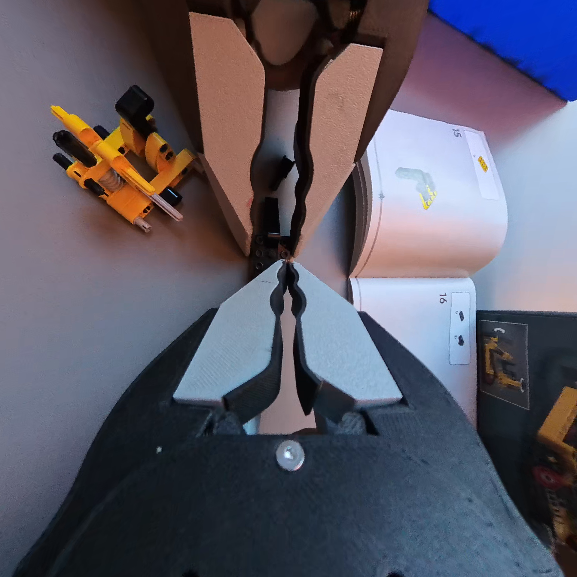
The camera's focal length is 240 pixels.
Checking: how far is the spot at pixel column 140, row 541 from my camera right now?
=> About 0.039 metres
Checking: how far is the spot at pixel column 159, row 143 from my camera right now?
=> About 0.125 metres
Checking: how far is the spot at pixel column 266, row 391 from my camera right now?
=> About 0.071 metres
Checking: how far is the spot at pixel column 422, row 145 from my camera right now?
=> About 0.157 metres
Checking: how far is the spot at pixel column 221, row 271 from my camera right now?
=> About 0.154 metres
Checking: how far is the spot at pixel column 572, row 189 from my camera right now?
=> About 0.215 metres
